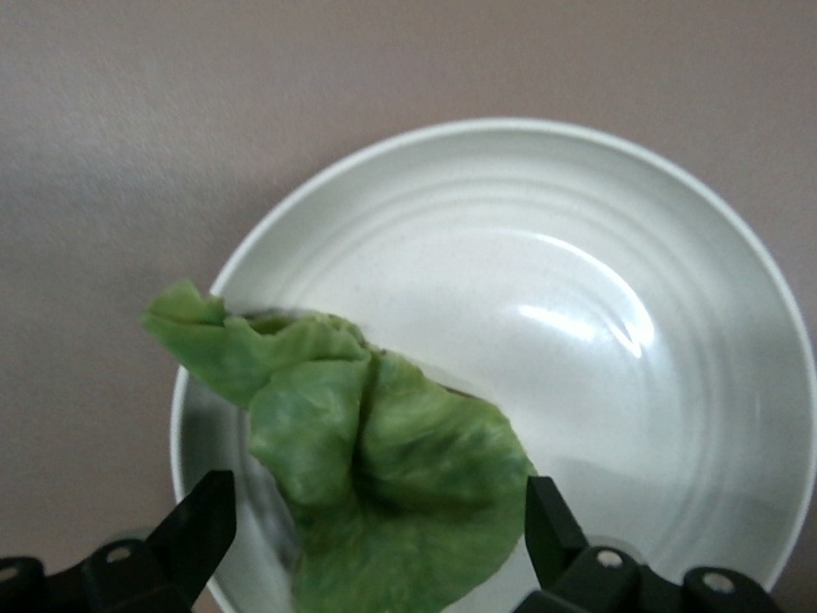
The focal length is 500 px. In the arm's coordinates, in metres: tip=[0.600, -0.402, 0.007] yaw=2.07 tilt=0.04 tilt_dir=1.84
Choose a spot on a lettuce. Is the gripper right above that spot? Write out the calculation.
Lettuce: pixel (370, 471)
Going straight down, the gripper lands at: (381, 499)
Offset right in the picture: about -0.003 m
Offset up in the picture: about 0.013 m
Picture right, in the arm's axes = (cos(yaw), sin(yaw)) = (cos(2.07), sin(2.07)) = (-0.479, 0.878)
Picture up, in the arm's axes = (-sin(yaw), cos(yaw)) = (-0.878, -0.479)
Move = offset right * picture right + offset up * picture up = -0.003 * (-0.479, 0.878) + 0.013 * (-0.878, -0.479) = (-0.010, -0.009) m
Target = tip + move = (0.600, -0.402) + (-0.010, -0.009) = (0.590, -0.411) m
Length of the move = sqrt((-0.010)^2 + (-0.009)^2) = 0.013 m
Lined up (within 0.02 m)? 0.013 < 0.02, so yes
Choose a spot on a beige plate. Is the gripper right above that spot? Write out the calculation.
Beige plate: pixel (638, 256)
Going straight down, the gripper lands at: (381, 499)
Offset right in the picture: about 0.084 m
Offset up in the picture: about 0.079 m
Picture right, in the arm's axes = (cos(yaw), sin(yaw)) = (cos(2.07), sin(2.07)) = (-0.479, 0.878)
Picture up, in the arm's axes = (-sin(yaw), cos(yaw)) = (-0.878, -0.479)
Move = offset right * picture right + offset up * picture up = 0.084 * (-0.479, 0.878) + 0.079 * (-0.878, -0.479) = (-0.110, 0.036) m
Target = tip + move = (0.600, -0.402) + (-0.110, 0.036) = (0.490, -0.366) m
Length of the move = sqrt((-0.110)^2 + 0.036^2) = 0.116 m
Lined up (within 0.02 m)? 0.116 >= 0.02, so no
